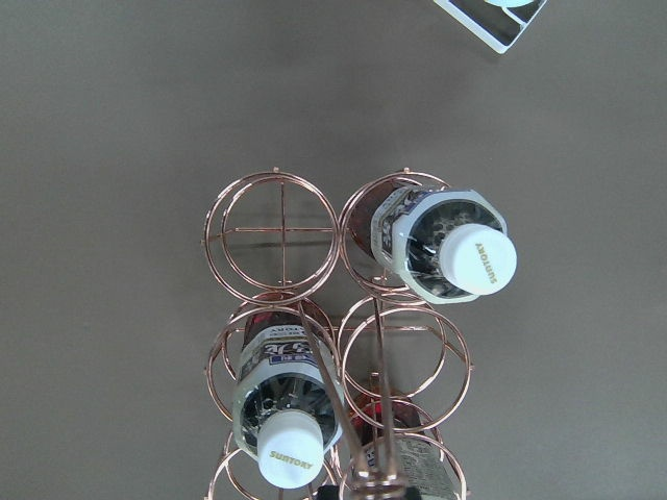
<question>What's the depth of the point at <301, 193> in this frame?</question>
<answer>around 16.9 in</answer>
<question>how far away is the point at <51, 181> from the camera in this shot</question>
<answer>around 16.8 in</answer>
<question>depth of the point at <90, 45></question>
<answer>around 16.5 in</answer>
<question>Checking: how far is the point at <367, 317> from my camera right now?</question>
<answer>around 17.1 in</answer>
